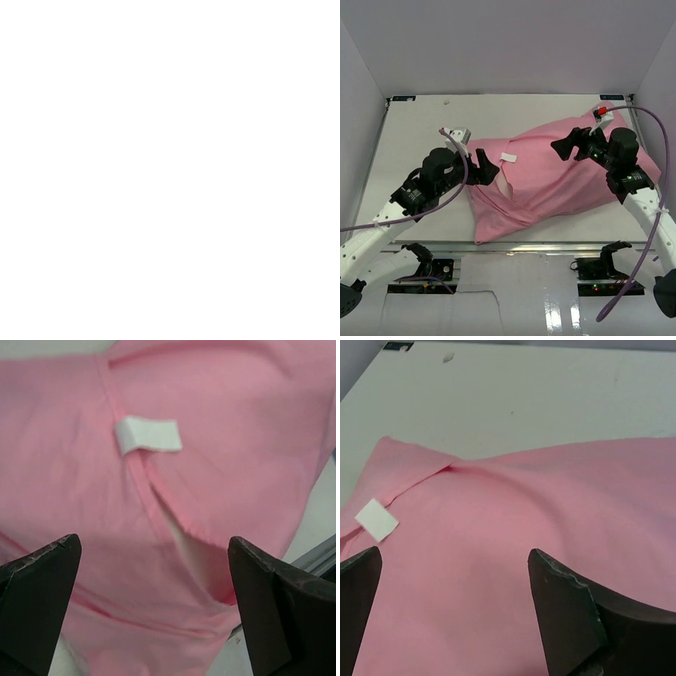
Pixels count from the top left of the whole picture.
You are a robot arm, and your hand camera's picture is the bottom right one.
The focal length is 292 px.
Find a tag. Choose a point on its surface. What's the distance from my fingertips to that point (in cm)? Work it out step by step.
Where the fingertips would meet: at (453, 554), depth ≈ 14.9 cm
Tag: at (377, 520), depth ≈ 30.1 cm
Forward = object depth - fingertip depth = 30.1 - 14.9 = 15.2 cm
Right of the fingertips ≈ -8.6 cm
Down from the fingertips ≈ -1.9 cm
Total distance = sqrt(forward^2 + right^2 + down^2) = sqrt(15.2^2 + (-8.6)^2 + (-1.9)^2) = 17.6 cm
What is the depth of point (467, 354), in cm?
65.4
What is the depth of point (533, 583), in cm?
14.0
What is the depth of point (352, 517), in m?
0.318
